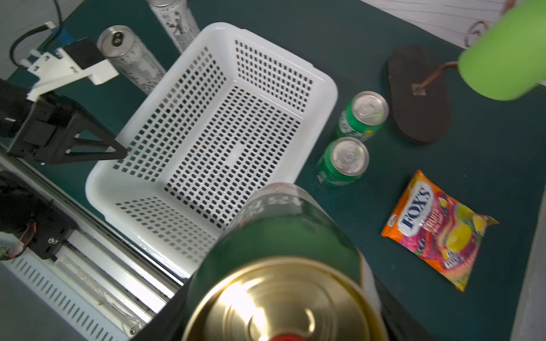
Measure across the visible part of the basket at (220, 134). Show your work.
Real span ≈ 36.4 cm
Edges: (138, 245), (289, 52)
Span in the image = √((289 - 138)² + (245 - 52)²) = 245 px
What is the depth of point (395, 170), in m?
0.397
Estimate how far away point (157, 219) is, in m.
0.300
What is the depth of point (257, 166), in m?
0.393
